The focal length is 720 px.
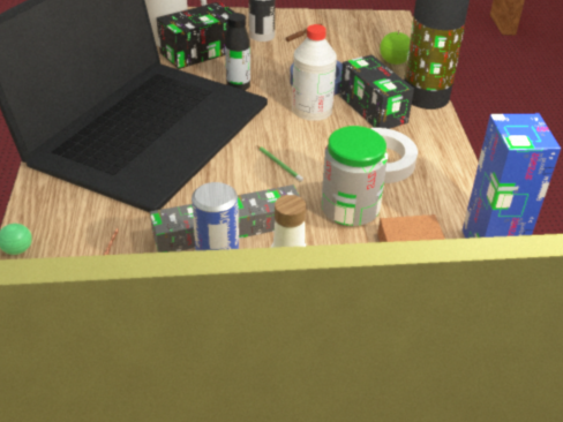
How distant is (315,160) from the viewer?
3.723ft

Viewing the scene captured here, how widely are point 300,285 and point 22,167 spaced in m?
0.770

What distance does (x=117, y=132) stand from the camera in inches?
45.54

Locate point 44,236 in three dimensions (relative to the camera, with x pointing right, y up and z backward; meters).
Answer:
(-0.310, -0.034, -0.998)

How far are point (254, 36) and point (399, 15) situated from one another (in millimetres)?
336

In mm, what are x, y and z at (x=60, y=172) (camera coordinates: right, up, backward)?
(-314, 56, -1081)

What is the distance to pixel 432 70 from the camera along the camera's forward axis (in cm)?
120.3

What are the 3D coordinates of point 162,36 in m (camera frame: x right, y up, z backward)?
(-0.213, 0.315, -1.330)

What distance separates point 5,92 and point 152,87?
27.3 centimetres

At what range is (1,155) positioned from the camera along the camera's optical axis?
99.67 inches

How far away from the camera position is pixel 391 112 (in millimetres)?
1182

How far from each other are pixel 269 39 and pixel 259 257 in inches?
40.93

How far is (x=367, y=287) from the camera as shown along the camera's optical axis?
1.494 feet

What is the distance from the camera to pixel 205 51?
1.339m

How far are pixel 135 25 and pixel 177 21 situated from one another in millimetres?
94

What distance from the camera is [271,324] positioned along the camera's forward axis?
471 mm

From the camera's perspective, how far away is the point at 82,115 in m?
1.178
